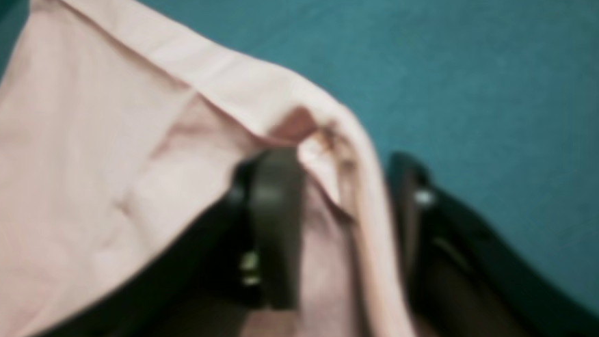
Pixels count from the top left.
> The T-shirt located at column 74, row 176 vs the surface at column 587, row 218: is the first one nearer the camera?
no
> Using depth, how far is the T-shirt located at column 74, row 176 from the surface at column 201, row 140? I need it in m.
0.072 m
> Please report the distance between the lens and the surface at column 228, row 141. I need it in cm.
14.1 cm
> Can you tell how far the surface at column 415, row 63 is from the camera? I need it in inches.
4.8 in
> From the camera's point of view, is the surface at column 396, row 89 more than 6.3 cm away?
yes
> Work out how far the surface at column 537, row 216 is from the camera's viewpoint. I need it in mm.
93 mm
